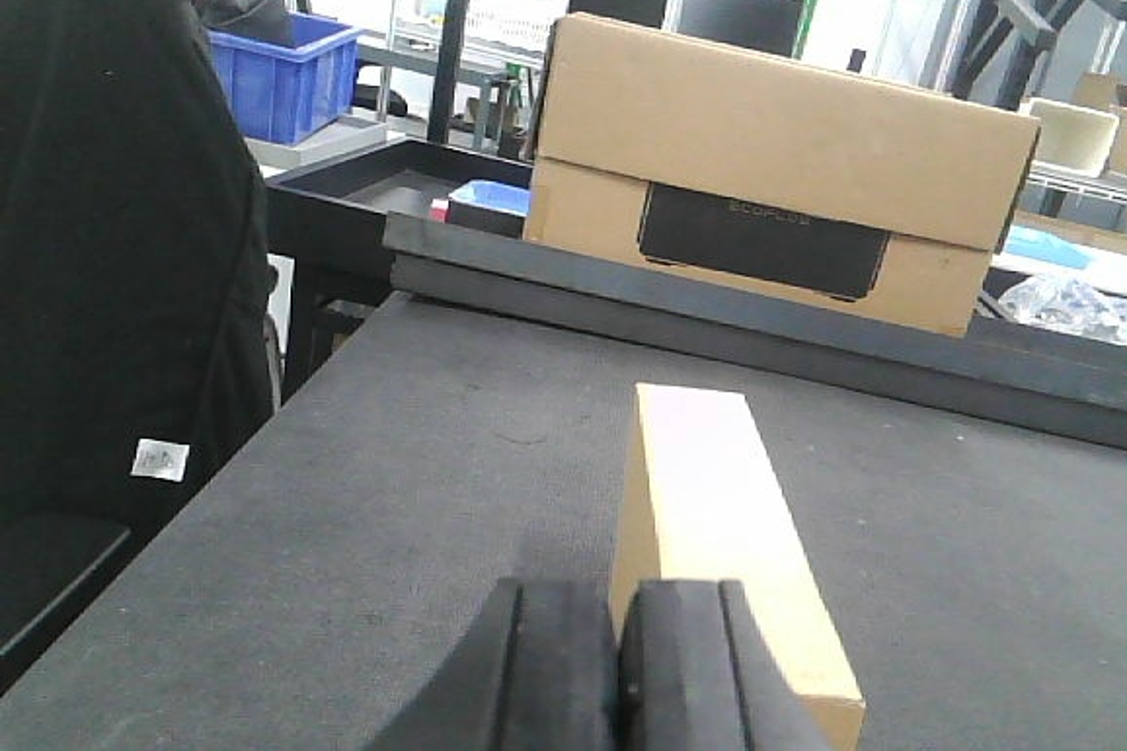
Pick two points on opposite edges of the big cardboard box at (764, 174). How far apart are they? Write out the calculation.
Physical size ~ 47.4 cm
Edge pixels: (541, 125), (1005, 228)
Size in the image = sqrt((1005 - 541)**2 + (228 - 125)**2) = 475 px
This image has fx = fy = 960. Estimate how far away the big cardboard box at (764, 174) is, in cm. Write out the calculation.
Distance from the camera = focal length * physical size / size in the image = 960 * 47.4 / 475 = 95.8 cm
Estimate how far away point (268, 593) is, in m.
0.471
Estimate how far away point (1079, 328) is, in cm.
121.4
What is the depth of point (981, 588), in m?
0.639
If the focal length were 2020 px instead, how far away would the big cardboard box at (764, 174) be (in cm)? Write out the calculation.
Distance from the camera = focal length * physical size / size in the image = 2020 * 47.4 / 475 = 201.6 cm
